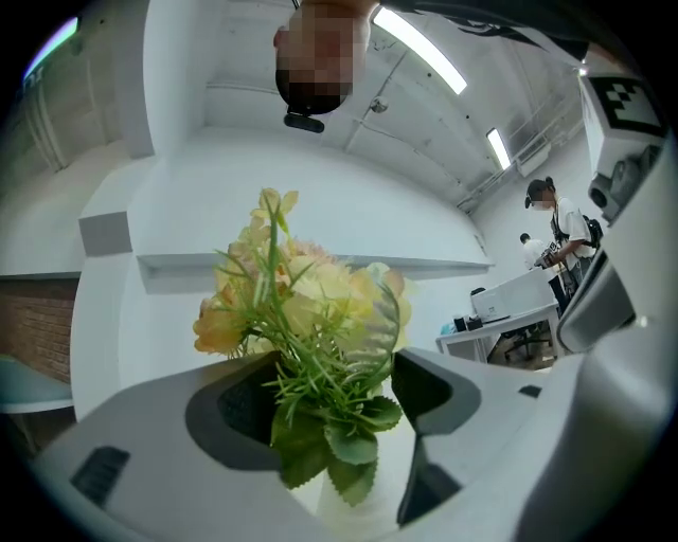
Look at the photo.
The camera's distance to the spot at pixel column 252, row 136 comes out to 118 centimetres.
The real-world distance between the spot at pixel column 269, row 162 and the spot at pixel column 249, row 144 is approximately 35 centimetres.
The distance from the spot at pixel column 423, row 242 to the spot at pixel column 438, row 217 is 102 centimetres.
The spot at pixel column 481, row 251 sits 281 centimetres from the camera.
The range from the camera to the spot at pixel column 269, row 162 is 110 centimetres.
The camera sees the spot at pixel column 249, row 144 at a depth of 111 centimetres.
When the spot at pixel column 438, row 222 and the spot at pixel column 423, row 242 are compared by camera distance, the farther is the spot at pixel column 438, row 222.
